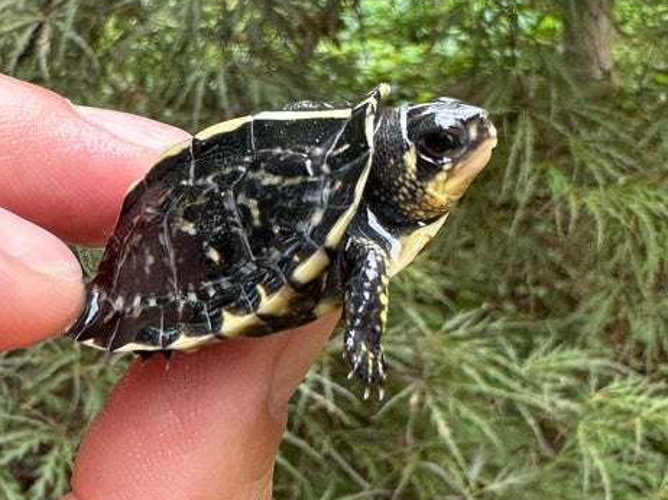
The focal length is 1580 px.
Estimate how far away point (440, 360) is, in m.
0.131
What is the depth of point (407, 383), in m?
0.132
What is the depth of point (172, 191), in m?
0.112
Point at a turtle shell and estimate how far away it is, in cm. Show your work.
Location: (233, 231)
Edges: (88, 343), (385, 93)
Size in pixels = sqrt((385 - 88)**2 + (343 - 93)**2) = 388 px
Physical size ~ 2.7 cm
Depth = focal length * physical size / size in pixels = 1580 * 2.7 / 388 = 11.0 cm
